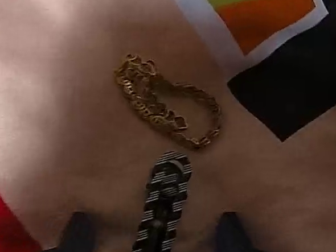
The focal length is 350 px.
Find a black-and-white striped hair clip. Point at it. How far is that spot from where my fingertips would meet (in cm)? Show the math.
Where the fingertips would meet: pixel (150, 222), depth ~ 13.1 cm
Black-and-white striped hair clip: pixel (158, 231), depth ~ 11.8 cm
Forward = object depth - fingertip depth = 11.8 - 13.1 = -1.3 cm
Right of the fingertips ~ 0.3 cm
Down from the fingertips ~ 0.0 cm
Distance = sqrt(forward**2 + right**2 + down**2) = sqrt((-1.3)**2 + 0.3**2 + 0.0**2) = 1.3 cm
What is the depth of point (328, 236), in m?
0.118
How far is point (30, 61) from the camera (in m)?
0.125
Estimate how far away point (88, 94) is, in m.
0.130
